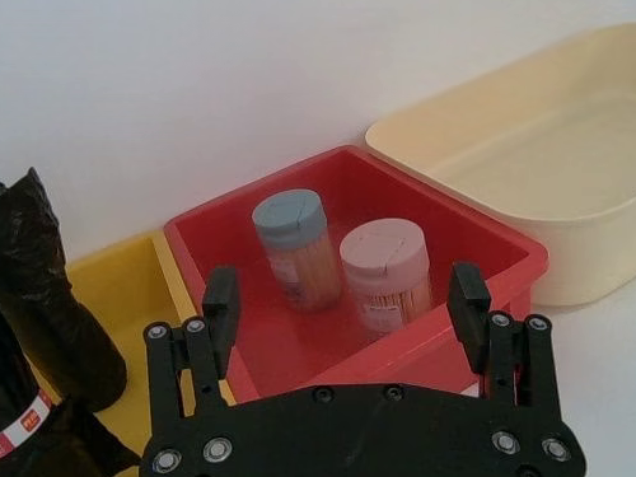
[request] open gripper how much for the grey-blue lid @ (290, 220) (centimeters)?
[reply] Close to 4.7 cm.
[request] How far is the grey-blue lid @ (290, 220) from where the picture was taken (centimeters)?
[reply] 33.9 cm, roughly.
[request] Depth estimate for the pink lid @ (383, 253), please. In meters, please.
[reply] Close to 0.282 m.
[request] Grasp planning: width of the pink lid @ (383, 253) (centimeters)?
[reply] 4.6 cm, roughly.
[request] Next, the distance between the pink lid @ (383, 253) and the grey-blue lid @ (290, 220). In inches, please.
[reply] roughly 3.3 in
